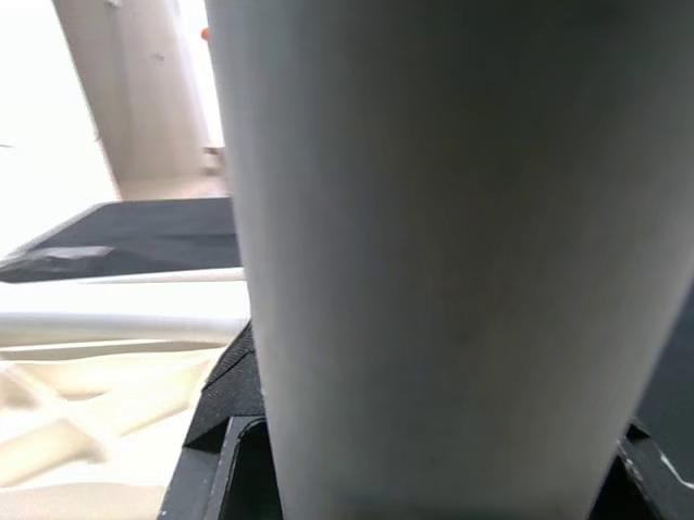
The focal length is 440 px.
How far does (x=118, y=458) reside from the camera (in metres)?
0.237

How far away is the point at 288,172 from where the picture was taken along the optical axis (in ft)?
0.142

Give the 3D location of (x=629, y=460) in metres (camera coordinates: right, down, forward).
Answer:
(0.040, 0.028, 0.061)

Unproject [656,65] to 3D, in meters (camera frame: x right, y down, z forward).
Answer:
(0.025, -0.016, 0.034)

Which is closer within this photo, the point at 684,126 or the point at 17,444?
the point at 684,126

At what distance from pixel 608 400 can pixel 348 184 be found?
1.63 inches

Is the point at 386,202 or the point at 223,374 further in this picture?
the point at 223,374

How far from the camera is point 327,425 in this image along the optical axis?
0.180 feet

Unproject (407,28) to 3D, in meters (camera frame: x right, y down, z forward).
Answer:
(0.005, -0.018, 0.034)

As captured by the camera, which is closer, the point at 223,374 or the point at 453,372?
the point at 453,372

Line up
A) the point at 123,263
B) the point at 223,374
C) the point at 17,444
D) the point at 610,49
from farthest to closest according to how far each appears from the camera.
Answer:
the point at 123,263, the point at 17,444, the point at 223,374, the point at 610,49

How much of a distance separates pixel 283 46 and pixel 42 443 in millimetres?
288

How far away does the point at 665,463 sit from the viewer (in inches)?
2.43

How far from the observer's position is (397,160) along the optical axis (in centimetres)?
3.8

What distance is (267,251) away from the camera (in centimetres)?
5.0

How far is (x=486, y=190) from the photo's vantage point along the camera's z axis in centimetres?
3.8

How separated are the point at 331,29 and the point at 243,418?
0.053 m

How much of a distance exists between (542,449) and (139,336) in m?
0.316

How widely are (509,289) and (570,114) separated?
0.65 inches

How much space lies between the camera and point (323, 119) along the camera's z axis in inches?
1.53

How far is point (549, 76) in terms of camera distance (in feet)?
0.113

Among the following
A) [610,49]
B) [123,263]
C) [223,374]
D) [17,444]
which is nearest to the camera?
[610,49]

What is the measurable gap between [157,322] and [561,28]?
0.325 metres
